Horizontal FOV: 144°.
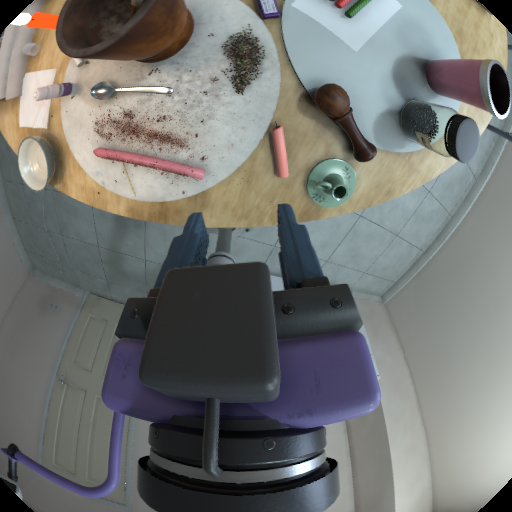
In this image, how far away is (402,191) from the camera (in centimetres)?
29.4

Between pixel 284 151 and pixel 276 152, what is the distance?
1.1cm

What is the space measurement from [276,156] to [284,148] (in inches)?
0.63

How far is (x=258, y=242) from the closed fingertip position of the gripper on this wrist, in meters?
1.173

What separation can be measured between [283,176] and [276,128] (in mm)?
69

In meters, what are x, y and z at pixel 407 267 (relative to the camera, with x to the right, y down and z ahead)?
(1.442, 0.109, 1.571)

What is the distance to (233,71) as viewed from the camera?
17.7 centimetres

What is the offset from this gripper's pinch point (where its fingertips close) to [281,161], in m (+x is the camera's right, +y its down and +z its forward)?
(0.046, -0.102, 0.099)

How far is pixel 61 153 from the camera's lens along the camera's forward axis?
0.209m

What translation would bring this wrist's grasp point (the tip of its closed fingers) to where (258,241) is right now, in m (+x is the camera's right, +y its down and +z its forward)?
(0.028, -0.068, 1.166)

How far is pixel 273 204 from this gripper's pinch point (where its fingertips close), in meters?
0.175

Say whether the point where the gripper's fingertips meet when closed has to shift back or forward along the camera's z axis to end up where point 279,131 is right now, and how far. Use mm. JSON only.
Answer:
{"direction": "forward", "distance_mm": 70}

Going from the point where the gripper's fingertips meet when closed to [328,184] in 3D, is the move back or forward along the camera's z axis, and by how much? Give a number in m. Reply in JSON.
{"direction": "forward", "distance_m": 0.100}

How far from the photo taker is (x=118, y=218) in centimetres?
113.6

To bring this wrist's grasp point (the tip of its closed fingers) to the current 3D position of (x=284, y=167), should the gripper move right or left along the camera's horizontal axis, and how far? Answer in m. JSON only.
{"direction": "right", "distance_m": 0.051}

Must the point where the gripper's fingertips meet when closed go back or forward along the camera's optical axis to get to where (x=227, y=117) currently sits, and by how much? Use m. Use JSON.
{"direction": "forward", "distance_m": 0.064}

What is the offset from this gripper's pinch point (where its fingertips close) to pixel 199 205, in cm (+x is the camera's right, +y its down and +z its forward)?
(-7.9, -5.5, 15.6)

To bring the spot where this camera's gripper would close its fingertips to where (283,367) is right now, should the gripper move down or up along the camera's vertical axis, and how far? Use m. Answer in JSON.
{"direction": "down", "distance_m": 0.058}

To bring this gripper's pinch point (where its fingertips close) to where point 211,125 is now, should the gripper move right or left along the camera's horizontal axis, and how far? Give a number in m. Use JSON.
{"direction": "left", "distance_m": 0.047}

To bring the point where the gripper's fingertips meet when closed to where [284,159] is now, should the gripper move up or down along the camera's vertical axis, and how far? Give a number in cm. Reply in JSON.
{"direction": "up", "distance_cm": 10.5}
